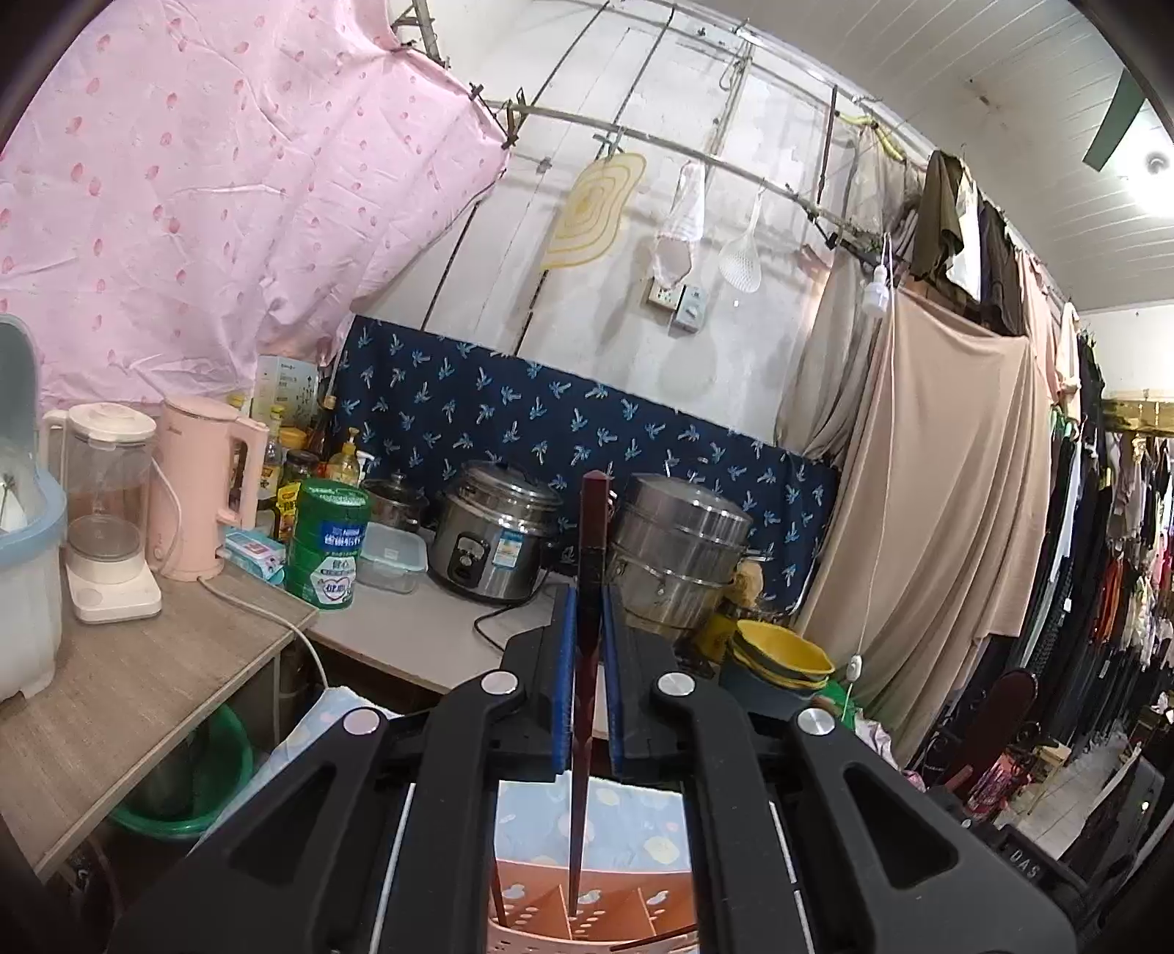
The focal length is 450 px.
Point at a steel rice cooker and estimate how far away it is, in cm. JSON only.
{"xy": [494, 533], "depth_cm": 86.0}
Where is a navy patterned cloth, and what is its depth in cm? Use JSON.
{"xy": [588, 425], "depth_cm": 113.4}
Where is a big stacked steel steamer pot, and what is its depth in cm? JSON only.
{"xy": [679, 563], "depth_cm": 81.1}
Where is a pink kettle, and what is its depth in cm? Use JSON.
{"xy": [201, 483], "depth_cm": 43.5}
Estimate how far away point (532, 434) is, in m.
1.131
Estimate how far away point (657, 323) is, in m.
1.239
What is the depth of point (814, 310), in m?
1.263
